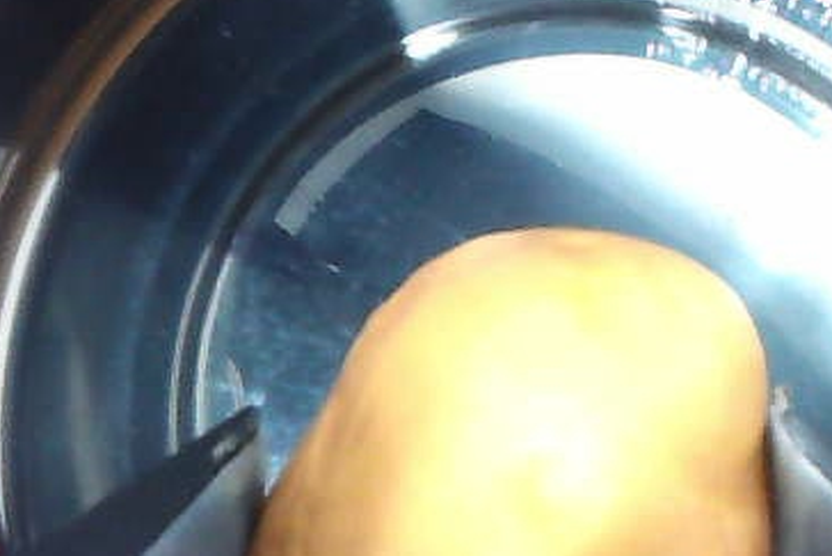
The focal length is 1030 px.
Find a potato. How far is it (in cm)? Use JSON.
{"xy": [520, 509], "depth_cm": 10.2}
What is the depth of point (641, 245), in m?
0.126
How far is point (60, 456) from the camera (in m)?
0.155
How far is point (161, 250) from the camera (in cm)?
17.1
